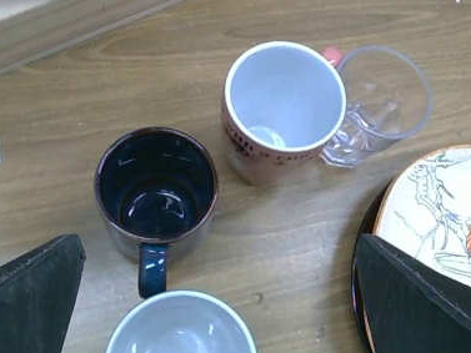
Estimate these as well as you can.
What vertical direction in the picture is the pink mug at (284, 99) from the dark blue mug at (156, 186), up or down?
=> up
Across the image, toward the dark blue mug at (156, 186), which way does the pink mug at (284, 99) need to go? Left or right?
=> left
Would you say the pink mug at (284, 99) is wider than 20 cm? (Y/N)
=> N
